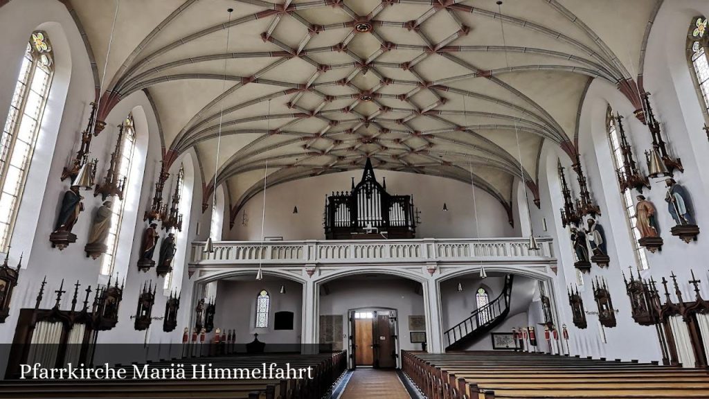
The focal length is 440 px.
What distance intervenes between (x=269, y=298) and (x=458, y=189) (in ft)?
34.4

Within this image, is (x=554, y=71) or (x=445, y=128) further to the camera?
(x=445, y=128)

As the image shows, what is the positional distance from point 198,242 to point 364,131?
7.82 metres

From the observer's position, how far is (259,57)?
39.5 ft

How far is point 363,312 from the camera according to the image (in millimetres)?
20641

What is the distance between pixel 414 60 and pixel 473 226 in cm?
1035

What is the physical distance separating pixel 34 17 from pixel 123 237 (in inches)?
235

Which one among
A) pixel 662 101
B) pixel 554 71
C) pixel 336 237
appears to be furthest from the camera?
pixel 336 237

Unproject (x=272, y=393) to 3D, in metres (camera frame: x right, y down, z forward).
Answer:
(-0.83, 1.97, 4.44)

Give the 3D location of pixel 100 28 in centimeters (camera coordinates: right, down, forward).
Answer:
(-579, -389, 995)

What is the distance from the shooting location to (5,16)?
765cm

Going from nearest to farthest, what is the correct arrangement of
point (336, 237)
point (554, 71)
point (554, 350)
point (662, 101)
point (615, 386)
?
point (615, 386), point (662, 101), point (554, 71), point (554, 350), point (336, 237)

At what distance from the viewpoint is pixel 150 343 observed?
13.2m

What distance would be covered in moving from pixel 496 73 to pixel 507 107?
181cm

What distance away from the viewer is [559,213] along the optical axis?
51.7ft

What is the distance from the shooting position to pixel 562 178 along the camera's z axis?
45.4ft

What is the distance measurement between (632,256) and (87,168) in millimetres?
12815

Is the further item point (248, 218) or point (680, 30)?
point (248, 218)

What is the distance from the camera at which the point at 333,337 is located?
65.4 feet

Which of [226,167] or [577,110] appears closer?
[577,110]

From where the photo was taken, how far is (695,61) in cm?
915

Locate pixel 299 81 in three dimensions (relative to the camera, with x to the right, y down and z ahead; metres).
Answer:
(-1.75, -3.76, 13.91)

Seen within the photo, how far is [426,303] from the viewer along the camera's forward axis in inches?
629
